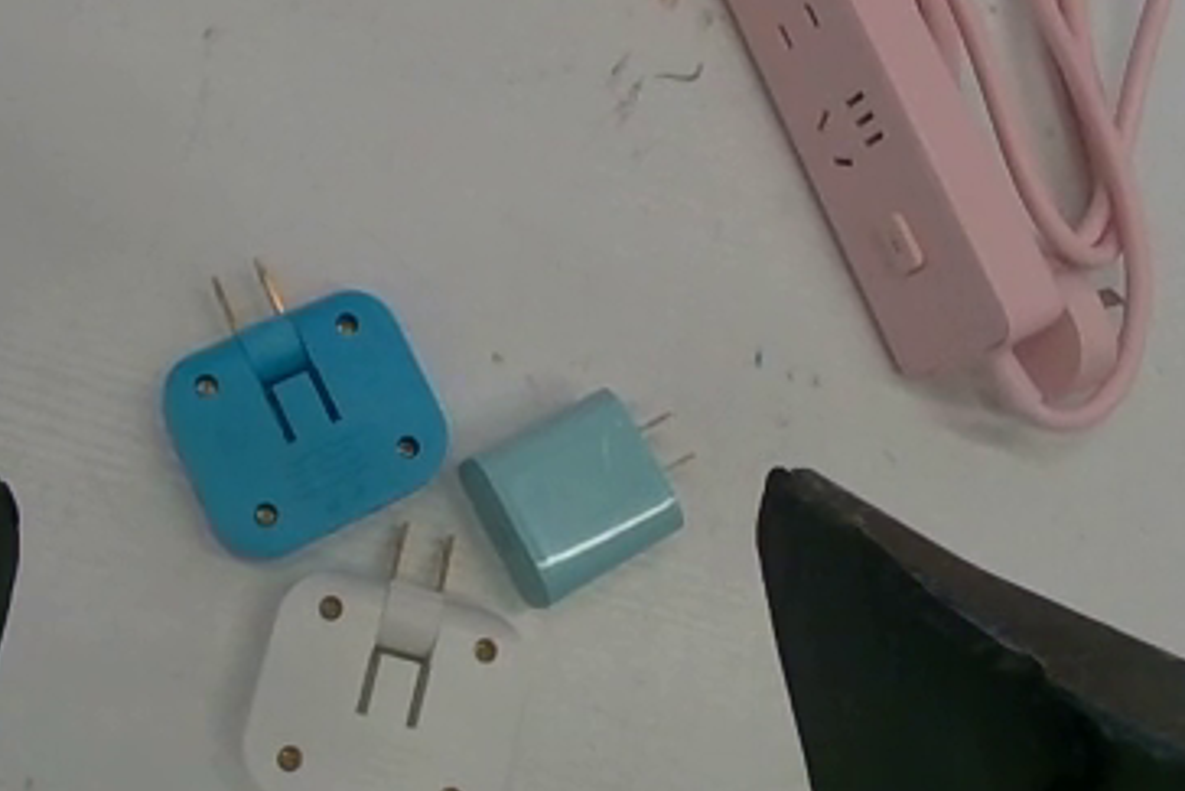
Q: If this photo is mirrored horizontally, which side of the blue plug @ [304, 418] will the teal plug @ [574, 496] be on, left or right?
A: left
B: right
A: A
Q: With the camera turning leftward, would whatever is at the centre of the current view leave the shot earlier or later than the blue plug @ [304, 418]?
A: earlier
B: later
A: A
